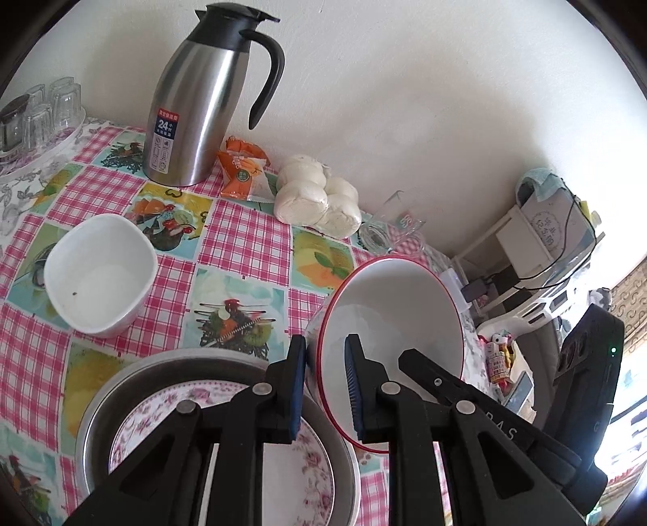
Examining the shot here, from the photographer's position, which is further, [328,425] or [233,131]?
[233,131]

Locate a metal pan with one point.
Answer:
(102, 419)

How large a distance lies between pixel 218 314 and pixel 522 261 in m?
0.719

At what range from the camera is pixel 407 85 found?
34.6cm

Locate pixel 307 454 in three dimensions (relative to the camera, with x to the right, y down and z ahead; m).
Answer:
(-0.013, 0.155, 0.179)

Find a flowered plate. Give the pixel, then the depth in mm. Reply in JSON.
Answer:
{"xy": [283, 465], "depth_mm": 172}

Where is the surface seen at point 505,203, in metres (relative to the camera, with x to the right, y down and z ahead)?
(0.560, -0.228, 0.581)

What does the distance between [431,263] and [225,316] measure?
0.523 m

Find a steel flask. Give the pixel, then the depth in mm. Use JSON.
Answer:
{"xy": [197, 105], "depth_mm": 222}

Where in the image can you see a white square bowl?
(101, 275)

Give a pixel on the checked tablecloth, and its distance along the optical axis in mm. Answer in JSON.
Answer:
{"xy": [242, 242], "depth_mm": 321}

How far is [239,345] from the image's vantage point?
24.8 cm

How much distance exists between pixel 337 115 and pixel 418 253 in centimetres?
37.1

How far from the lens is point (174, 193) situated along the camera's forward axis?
0.301m

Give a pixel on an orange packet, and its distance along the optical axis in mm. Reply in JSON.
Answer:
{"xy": [242, 170], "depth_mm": 332}

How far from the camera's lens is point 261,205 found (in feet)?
1.258

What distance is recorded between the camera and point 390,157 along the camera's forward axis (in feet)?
1.577

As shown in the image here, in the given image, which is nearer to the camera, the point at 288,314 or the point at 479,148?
the point at 288,314

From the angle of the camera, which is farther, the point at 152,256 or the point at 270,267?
the point at 270,267

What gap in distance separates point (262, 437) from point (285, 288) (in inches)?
10.34

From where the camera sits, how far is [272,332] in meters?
0.278

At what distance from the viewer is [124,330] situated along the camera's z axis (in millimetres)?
184

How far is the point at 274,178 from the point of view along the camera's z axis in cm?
40.8
